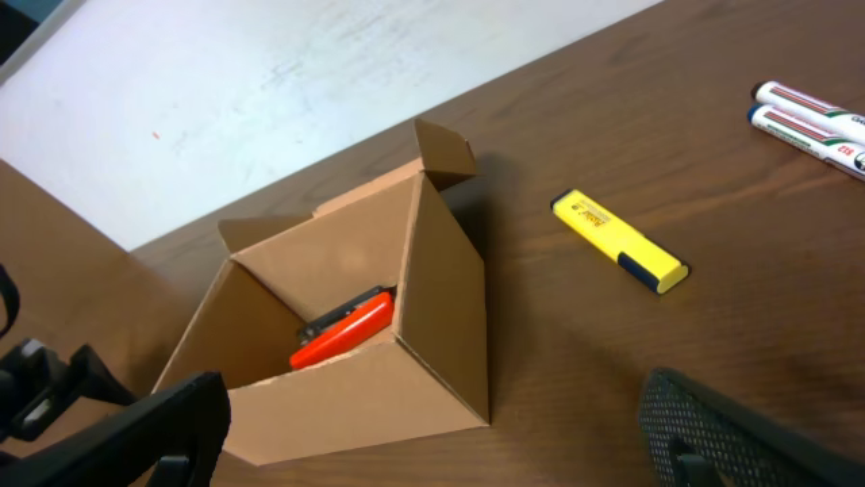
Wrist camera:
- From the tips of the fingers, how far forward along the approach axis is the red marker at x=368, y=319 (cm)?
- The red marker at x=368, y=319 is 21.8 centimeters ahead.
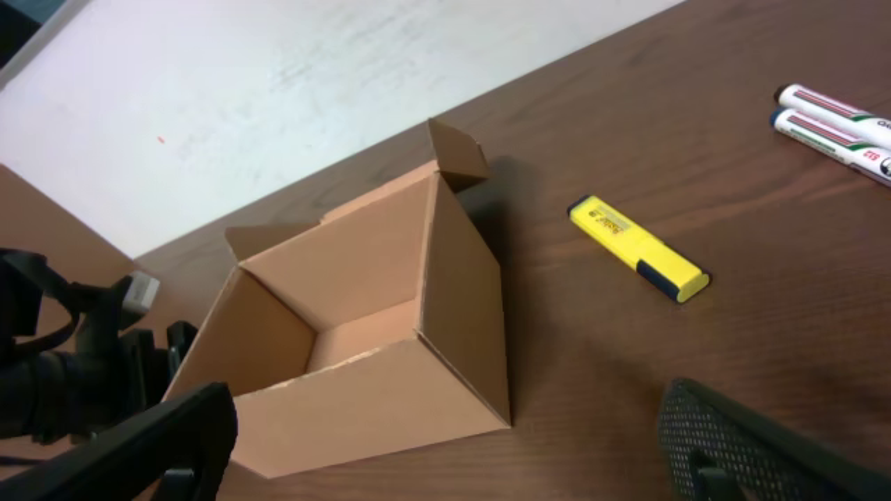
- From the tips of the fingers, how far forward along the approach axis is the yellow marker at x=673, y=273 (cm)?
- The yellow marker at x=673, y=273 is 15.3 centimeters ahead.
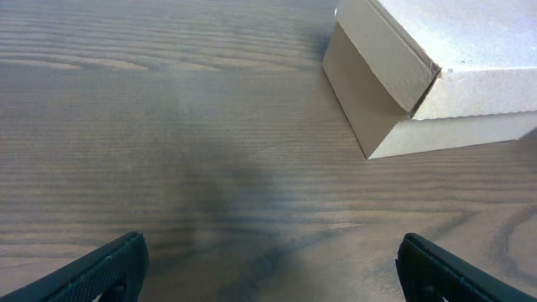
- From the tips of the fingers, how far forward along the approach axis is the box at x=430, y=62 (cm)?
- The box at x=430, y=62 is 10.8 centimeters ahead.
